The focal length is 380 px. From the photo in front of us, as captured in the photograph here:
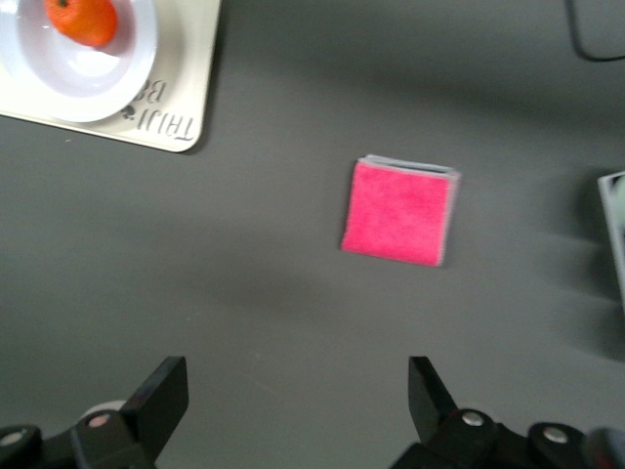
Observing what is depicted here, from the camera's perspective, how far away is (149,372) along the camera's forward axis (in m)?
0.559

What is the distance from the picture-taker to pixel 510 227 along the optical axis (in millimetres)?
457

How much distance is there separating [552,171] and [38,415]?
2.686 feet

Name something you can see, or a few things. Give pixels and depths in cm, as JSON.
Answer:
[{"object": "plate", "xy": [132, 67], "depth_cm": 48.5}, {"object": "orange", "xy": [83, 18], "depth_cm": 44.1}]

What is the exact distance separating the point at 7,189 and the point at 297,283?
44.7 cm

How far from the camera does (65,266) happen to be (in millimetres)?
551

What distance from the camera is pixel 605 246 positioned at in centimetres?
44.6

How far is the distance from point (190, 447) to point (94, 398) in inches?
6.62

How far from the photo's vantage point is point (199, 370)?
1.794 feet

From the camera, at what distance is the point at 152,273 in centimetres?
53.4

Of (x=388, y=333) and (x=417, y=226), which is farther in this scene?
(x=388, y=333)

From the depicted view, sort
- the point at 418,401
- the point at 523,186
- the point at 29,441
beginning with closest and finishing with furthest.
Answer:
the point at 29,441 < the point at 418,401 < the point at 523,186

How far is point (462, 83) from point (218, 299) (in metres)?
0.416

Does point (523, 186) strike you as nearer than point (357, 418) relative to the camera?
Yes

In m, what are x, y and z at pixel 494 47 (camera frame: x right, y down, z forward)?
(0.205, -0.216, 0.429)

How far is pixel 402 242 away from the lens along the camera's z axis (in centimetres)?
46.0

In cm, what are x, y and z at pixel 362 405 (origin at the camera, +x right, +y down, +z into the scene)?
(6.5, 23.5, 52.0)

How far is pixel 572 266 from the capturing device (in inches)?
17.87
